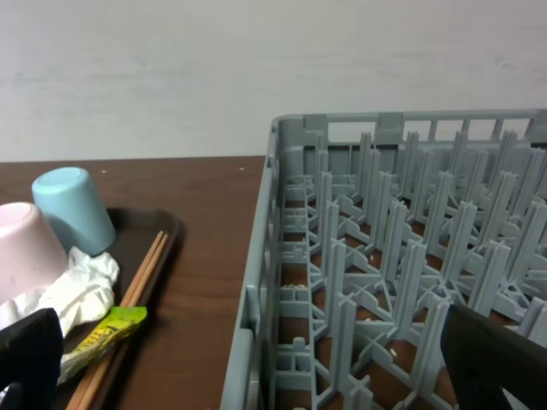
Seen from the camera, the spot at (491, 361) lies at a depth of 2.8 in.
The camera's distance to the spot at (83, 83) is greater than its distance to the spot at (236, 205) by 3.3 in.
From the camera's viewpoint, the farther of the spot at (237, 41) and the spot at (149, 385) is the spot at (237, 41).
